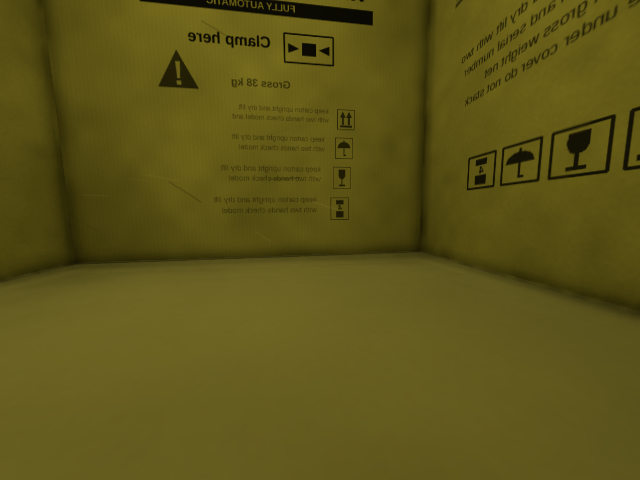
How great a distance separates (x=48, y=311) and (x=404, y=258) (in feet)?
1.986

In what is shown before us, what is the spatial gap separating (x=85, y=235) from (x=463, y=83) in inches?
35.17

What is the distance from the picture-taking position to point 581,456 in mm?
110

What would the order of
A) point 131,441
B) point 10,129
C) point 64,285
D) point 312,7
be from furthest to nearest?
point 312,7
point 10,129
point 64,285
point 131,441

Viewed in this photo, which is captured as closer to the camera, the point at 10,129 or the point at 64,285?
the point at 64,285

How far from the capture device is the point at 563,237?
32.5 centimetres

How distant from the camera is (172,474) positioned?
104mm

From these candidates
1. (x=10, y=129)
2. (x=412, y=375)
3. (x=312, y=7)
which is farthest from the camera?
(x=312, y=7)

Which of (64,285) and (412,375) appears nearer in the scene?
(412,375)

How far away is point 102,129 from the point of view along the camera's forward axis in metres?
0.530

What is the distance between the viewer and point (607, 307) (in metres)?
0.276

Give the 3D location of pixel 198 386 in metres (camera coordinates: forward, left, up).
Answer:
(0.157, 0.079, -0.096)

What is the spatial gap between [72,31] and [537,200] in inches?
36.90

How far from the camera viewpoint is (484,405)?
0.456ft

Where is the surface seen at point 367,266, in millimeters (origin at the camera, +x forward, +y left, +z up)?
(499, -99, -55)

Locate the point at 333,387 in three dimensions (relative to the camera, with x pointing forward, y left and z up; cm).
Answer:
(15.4, -0.9, -9.5)

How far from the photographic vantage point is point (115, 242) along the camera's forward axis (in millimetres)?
559

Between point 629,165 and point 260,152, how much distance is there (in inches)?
23.41

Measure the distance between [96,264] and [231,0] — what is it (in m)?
0.672

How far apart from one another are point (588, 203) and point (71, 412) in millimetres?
522

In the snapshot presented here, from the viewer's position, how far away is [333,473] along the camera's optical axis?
104 mm

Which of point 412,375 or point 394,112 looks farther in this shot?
point 394,112

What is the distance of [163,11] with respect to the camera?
1.714 ft
